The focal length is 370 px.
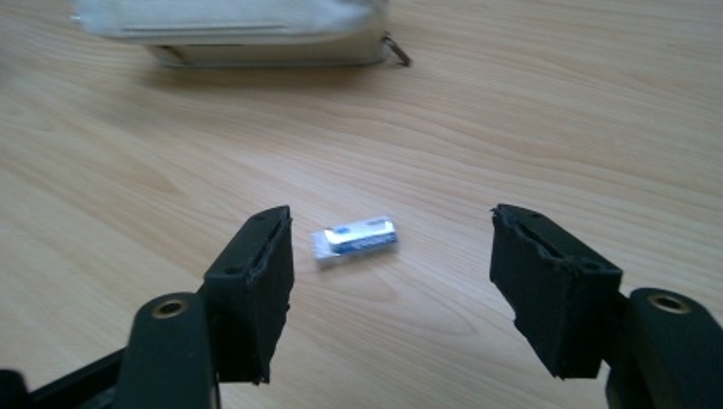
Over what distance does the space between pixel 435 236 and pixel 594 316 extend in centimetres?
13.1

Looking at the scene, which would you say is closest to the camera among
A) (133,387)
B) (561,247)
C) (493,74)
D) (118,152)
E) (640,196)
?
(133,387)

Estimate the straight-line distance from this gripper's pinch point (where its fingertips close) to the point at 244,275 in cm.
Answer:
5.4

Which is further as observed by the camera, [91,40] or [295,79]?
[91,40]

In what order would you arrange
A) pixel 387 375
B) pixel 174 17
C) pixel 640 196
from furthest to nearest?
pixel 174 17 > pixel 640 196 > pixel 387 375

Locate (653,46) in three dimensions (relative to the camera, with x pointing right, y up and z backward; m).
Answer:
(0.234, 0.126, -0.294)

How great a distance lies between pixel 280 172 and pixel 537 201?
0.156 metres

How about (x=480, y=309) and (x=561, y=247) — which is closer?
(x=561, y=247)

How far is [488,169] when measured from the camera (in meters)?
0.227

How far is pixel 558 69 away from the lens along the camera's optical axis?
285 millimetres

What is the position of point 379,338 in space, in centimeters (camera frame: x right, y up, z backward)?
(0.8, -6.1, -16.9)

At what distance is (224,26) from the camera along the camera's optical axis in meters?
0.234

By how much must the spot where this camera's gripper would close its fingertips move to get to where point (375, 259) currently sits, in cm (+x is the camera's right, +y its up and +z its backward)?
(-0.1, -2.3, -8.2)

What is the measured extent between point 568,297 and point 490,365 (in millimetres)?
104

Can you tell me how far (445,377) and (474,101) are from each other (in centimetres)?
19.2

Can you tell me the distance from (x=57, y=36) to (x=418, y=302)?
1.526 ft

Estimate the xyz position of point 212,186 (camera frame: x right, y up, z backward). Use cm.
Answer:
(-9.5, 1.1, -23.6)

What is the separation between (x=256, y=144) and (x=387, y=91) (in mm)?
107

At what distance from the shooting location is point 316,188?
229 millimetres

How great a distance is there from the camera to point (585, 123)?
246 mm

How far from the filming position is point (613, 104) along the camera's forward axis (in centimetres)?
25.5

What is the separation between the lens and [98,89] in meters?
0.319

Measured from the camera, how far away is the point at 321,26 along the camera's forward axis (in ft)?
0.744

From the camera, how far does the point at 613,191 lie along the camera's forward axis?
0.210 meters

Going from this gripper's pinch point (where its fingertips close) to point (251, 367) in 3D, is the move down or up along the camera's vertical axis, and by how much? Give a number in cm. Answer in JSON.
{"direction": "down", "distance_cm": 2.5}

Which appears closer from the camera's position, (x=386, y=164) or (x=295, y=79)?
(x=386, y=164)

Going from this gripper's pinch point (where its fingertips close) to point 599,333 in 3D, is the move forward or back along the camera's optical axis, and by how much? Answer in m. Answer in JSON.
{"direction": "back", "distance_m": 0.042}
